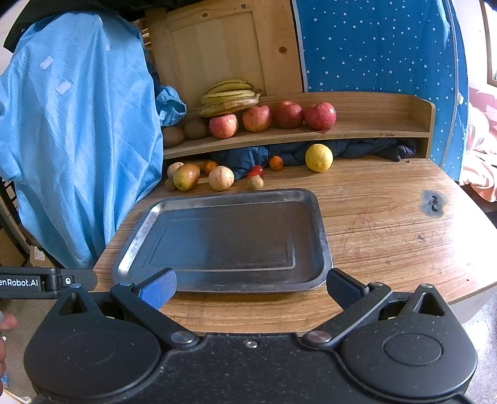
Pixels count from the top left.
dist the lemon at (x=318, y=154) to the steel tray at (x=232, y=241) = 23.1 centimetres
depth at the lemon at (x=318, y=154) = 41.3 centimetres
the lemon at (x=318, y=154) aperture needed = 5.4 centimetres
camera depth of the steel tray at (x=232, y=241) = 31.9 centimetres
